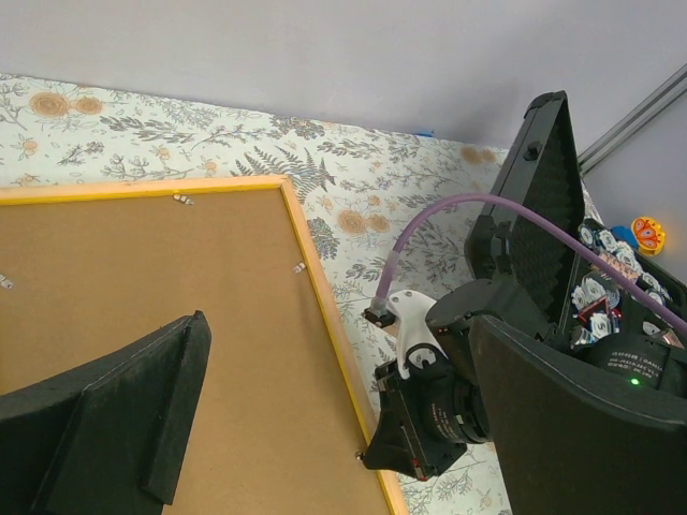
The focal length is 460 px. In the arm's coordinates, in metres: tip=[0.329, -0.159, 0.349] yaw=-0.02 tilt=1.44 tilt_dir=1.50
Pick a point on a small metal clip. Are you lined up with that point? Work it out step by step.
Small metal clip: at (0, 279)
Going straight down, the gripper lands at: (208, 466)
Error right in the image ≈ -0.213 m
Error up in the image ≈ 0.151 m
Image right, in the arm's axes = (cos(yaw), sin(yaw)) = (cos(-0.02), sin(-0.02)) = (1.000, -0.020)
Image up, in the arm's axes = (-sin(yaw), cos(yaw)) = (0.020, 1.000)
Move = error right × image right + error up × image up = -0.213 × (1.000, -0.020) + 0.151 × (0.020, 1.000) = (-0.210, 0.155) m
New position = tip + move = (0.329, -0.159) + (-0.210, 0.155) = (0.119, -0.004) m
Distance to move = √((-0.210)² + 0.155²) = 0.261 m
Lined up (within 0.02 m)? 0.261 ≥ 0.02, so no
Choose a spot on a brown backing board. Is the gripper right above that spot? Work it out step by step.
Brown backing board: at (120, 263)
Going straight down, the gripper lands at: (208, 466)
Error right in the image ≈ -0.117 m
Error up in the image ≈ 0.189 m
Image right, in the arm's axes = (cos(yaw), sin(yaw)) = (cos(-0.02), sin(-0.02)) = (1.000, -0.020)
Image up, in the arm's axes = (-sin(yaw), cos(yaw)) = (0.020, 1.000)
Move = error right × image right + error up × image up = -0.117 × (1.000, -0.020) + 0.189 × (0.020, 1.000) = (-0.113, 0.191) m
New position = tip + move = (0.329, -0.159) + (-0.113, 0.191) = (0.216, 0.032) m
Distance to move = √((-0.113)² + 0.191²) = 0.222 m
Lined up (within 0.02 m)? 0.222 ≥ 0.02, so no
